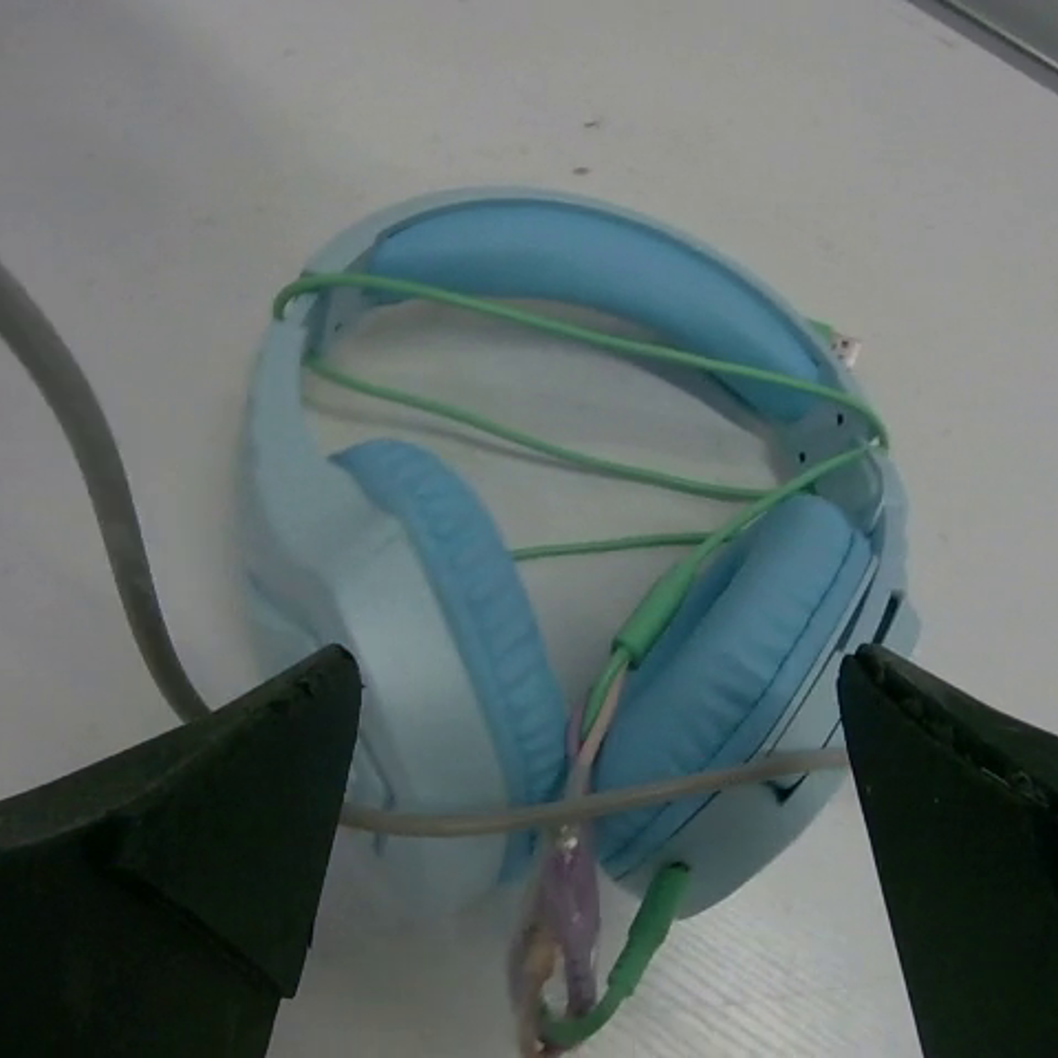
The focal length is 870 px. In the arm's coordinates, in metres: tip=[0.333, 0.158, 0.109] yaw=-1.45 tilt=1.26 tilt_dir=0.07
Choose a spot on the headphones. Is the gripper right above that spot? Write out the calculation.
Headphones: pixel (375, 556)
Where the gripper would land: (566, 728)
Offset right in the image ≈ -0.042 m
Offset up in the image ≈ 0.032 m
Image right, in the arm's axes = (cos(yaw), sin(yaw)) = (cos(-1.45), sin(-1.45)) = (0.121, -0.993)
Image up, in the arm's axes = (-sin(yaw), cos(yaw)) = (0.993, 0.121)
Move = offset right × image right + offset up × image up = -0.042 × (0.121, -0.993) + 0.032 × (0.993, 0.121) = (0.027, 0.046) m
Target = tip + move = (0.333, 0.158) + (0.027, 0.046) = (0.360, 0.204) m
Distance to move = √(0.027² + 0.046²) = 0.053 m
Lined up (within 0.02 m)? 0.053 ≥ 0.02, so no
